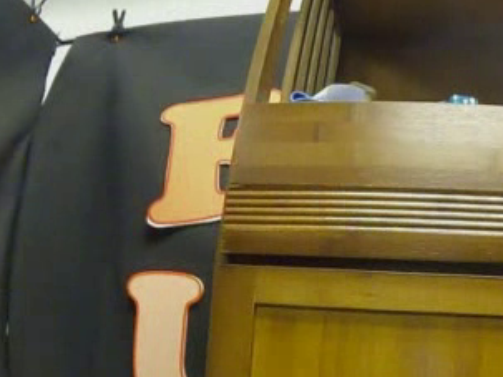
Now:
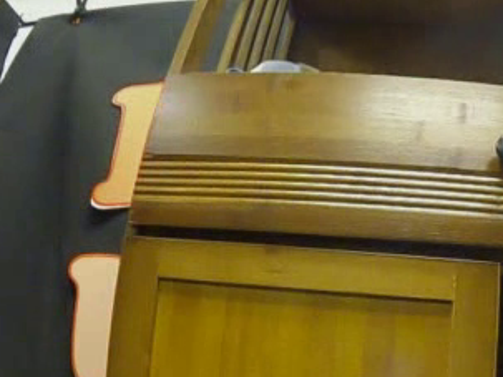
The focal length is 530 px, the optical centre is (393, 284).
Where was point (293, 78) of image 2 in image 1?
[368, 108]
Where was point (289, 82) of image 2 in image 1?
[365, 111]
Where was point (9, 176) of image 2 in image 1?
[60, 197]
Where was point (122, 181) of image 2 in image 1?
[183, 202]
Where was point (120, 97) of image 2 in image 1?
[169, 115]
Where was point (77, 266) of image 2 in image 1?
[136, 284]
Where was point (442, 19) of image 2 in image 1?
[487, 33]
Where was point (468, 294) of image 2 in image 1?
out of view
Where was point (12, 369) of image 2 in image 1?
out of view
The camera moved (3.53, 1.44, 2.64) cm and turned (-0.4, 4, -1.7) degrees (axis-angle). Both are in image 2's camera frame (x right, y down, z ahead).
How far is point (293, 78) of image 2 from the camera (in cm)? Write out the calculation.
Same point in image 1: (368, 108)
Lens distortion: too large to triangulate
Estimated depth: about 38.2 cm
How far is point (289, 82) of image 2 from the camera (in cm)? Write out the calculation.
Same point in image 1: (365, 111)
Lens distortion: too large to triangulate
Estimated depth: about 38.1 cm
